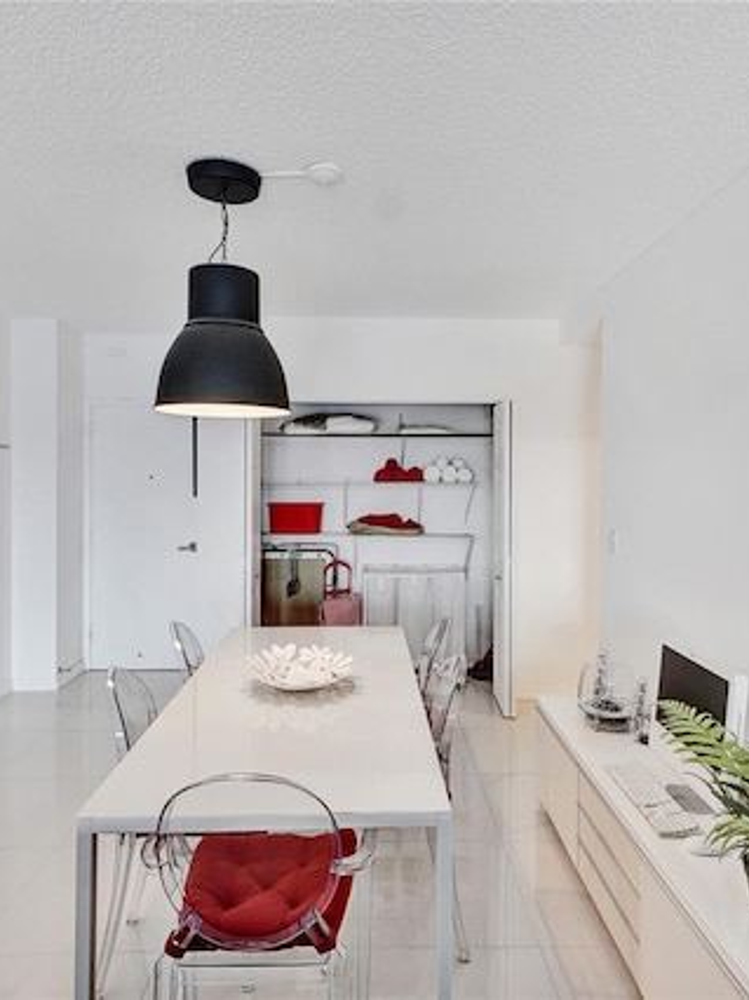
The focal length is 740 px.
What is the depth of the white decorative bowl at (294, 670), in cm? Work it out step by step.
Opposite edges: (248, 667), (352, 667)
True size ≈ 37.5 cm
Size in the image = 352 − 248 = 104 px
Depth = focal length × true size ÷ size in the image = 740 × 37.5 ÷ 104 = 266.8 cm
